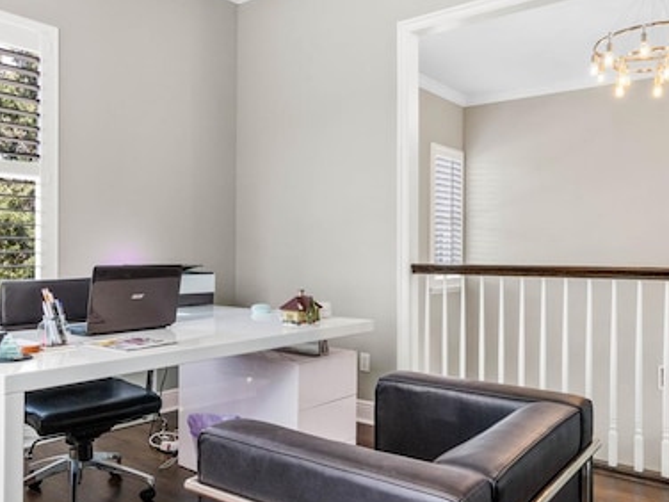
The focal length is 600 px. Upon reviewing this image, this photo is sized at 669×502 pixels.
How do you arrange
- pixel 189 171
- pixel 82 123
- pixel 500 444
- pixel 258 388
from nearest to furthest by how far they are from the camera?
pixel 500 444, pixel 258 388, pixel 82 123, pixel 189 171

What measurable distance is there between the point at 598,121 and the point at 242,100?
3335mm

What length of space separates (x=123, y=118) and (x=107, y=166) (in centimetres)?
33

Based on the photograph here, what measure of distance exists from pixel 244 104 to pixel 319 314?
2.26 meters

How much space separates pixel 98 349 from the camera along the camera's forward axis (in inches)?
76.0

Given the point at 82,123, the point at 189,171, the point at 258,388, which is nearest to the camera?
the point at 258,388

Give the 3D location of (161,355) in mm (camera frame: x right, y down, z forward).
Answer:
(-566, 339, 1936)

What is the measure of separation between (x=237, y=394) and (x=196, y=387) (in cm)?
25

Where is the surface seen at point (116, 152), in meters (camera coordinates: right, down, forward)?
(-1.35, -0.61, 3.68)

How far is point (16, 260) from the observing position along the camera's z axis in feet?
10.5

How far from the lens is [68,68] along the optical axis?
3.42m

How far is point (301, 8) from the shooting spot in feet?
13.5

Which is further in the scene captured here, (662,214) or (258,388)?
(662,214)

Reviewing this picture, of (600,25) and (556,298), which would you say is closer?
(600,25)

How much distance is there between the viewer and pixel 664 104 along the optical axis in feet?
17.1

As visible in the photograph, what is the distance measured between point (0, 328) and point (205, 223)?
1937 mm

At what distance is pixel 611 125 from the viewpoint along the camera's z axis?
5508 millimetres

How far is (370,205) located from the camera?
3794mm

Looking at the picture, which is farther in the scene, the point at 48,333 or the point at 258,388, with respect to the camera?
the point at 258,388

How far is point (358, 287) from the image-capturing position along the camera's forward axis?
3.86m

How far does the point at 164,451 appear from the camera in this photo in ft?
10.5

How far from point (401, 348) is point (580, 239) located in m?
2.89

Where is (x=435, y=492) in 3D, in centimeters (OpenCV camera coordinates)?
(17, 41, 102)
